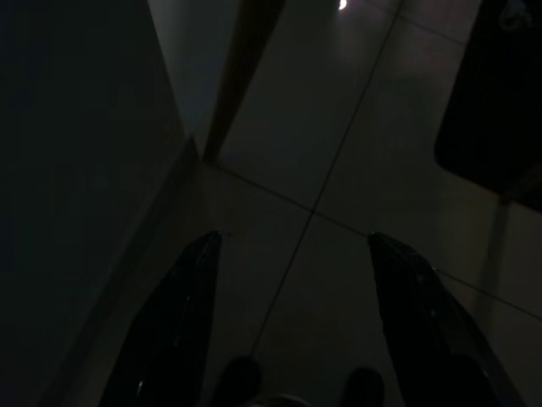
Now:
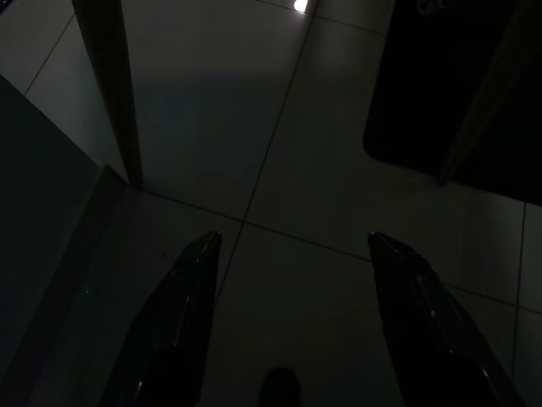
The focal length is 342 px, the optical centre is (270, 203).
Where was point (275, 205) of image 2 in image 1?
[345, 200]
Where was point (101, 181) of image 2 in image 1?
[182, 153]
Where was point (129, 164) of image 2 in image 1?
[213, 139]
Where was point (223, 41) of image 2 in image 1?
[304, 28]
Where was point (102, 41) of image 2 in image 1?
[263, 14]
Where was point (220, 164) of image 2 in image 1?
[294, 151]
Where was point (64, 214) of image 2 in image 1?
[152, 181]
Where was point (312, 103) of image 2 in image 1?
[388, 103]
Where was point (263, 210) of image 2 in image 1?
[333, 203]
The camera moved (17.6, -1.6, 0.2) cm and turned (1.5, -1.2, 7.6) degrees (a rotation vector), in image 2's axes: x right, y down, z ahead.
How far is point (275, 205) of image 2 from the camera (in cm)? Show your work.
Same point in image 1: (345, 200)
Lens distortion: small
Without the rotation = (345, 200) rotated by (-1.5, 1.2, -7.6) degrees = (352, 199)
Disparity in x = 352 - 275 = 77 px
Pixels from centre = 352 - 270 = 82 px
Depth = (focal length × move right - pixels from centre × move ahead) / disparity = (342 × 17.6 - 82 × 0.2) / 77 = (6019.2 - 16.4) / 77 = 6002.8 / 77 = 78.0 cm
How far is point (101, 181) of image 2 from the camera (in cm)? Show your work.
Same point in image 1: (182, 153)
Lens distortion: small
Without the rotation = (182, 153) rotated by (-1.5, 1.2, -7.6) degrees = (185, 174)
Disparity in x = 185 - 101 = 84 px
Pixels from centre = 185 - 270 = -85 px
Depth = (focal length × move right - pixels from centre × move ahead) / disparity = (342 × 17.6 - (-85) × 0.2) / 84 = (6019.2 - (-17)) / 84 = 6036.2 / 84 = 71.9 cm
